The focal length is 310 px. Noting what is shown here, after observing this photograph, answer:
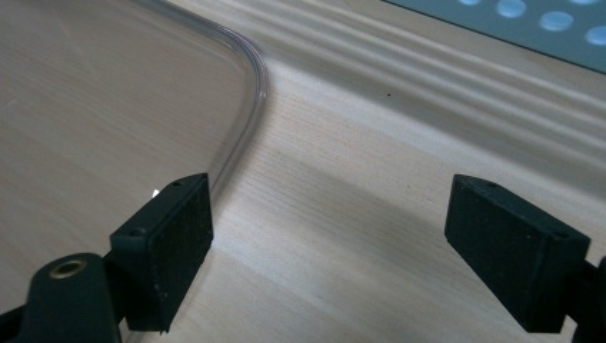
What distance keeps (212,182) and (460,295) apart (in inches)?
4.74

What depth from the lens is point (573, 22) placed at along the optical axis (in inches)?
4.11

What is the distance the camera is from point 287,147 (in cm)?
14.7

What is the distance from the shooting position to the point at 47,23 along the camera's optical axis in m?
0.189

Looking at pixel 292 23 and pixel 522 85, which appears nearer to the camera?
pixel 522 85

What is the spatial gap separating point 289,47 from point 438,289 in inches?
5.04

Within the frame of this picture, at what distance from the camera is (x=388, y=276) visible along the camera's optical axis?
0.430 ft

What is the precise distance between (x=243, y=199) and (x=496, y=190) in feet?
0.341

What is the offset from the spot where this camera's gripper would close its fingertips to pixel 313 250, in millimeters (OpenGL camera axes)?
(-4, -29, -26)

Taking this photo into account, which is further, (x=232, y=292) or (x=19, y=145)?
(x=19, y=145)

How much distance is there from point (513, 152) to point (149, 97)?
17.7 centimetres

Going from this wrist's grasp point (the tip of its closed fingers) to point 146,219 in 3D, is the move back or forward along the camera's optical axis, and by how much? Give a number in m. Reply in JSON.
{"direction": "back", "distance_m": 0.043}

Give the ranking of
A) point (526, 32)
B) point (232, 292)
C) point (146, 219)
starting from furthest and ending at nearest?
point (232, 292)
point (526, 32)
point (146, 219)

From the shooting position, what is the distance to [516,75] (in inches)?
5.09

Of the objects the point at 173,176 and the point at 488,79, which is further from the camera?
the point at 173,176

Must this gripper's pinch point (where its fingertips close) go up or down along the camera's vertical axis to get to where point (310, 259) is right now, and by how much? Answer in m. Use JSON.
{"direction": "down", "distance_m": 0.033}

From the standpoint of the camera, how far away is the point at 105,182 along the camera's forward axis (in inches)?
6.56

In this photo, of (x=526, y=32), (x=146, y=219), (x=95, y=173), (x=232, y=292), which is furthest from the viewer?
(x=95, y=173)

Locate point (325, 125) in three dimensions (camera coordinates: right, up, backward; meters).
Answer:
(0.010, 0.021, -0.144)

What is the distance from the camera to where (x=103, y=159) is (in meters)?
0.168

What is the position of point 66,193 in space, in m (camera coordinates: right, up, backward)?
(-0.131, -0.013, -0.171)

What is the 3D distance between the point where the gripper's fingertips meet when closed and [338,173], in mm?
29

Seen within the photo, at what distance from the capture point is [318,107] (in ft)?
0.478

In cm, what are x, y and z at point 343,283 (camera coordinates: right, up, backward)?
(1.8, -4.9, -13.5)

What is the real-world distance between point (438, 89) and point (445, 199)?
1.89 inches

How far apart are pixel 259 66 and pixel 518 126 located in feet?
0.389

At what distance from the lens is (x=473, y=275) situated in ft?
0.408
